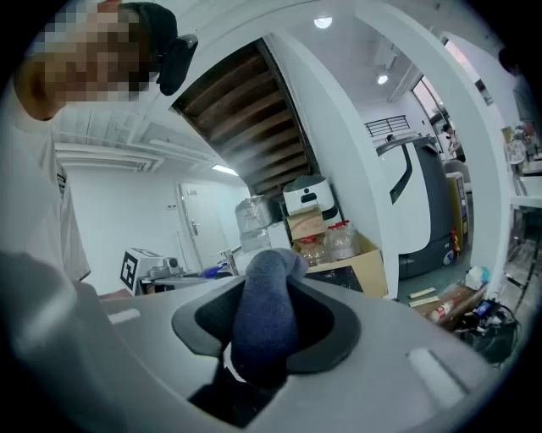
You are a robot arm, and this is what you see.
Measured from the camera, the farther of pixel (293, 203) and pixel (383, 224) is pixel (293, 203).
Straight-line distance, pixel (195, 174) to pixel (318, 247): 317 cm.
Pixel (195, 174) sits 287 cm from the camera.
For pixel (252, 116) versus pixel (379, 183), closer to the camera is pixel (379, 183).
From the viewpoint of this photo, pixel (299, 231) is 111 cm away.
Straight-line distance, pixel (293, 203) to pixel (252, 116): 126 cm.
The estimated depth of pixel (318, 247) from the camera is 99 cm.
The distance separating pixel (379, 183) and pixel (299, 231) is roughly 74 cm.
